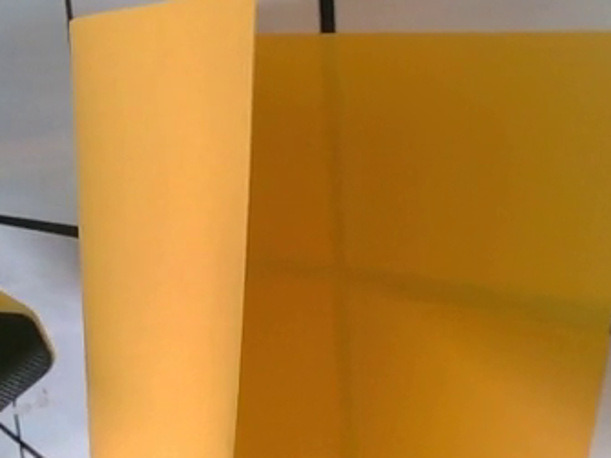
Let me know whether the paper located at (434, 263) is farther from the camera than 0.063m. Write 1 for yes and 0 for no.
1
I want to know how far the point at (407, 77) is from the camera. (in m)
About 0.120m
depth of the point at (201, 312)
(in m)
About 0.149m
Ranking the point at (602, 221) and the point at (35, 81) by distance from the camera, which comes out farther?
The point at (35, 81)
